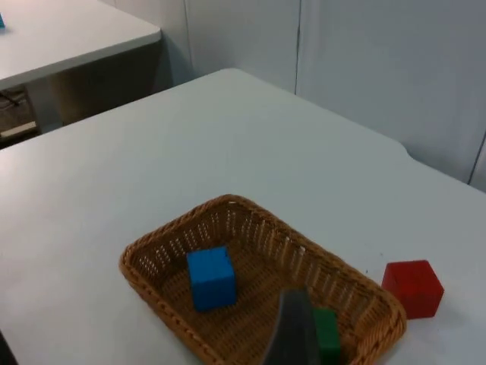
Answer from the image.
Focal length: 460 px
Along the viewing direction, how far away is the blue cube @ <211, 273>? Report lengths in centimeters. 52.7cm
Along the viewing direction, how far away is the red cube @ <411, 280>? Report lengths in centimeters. 52.6cm
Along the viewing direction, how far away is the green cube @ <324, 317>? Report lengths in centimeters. 47.4cm
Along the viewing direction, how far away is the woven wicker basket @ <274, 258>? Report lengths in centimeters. 59.6cm
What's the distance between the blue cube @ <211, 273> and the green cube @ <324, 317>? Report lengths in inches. 5.3in
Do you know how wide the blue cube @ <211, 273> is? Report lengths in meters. 0.049m
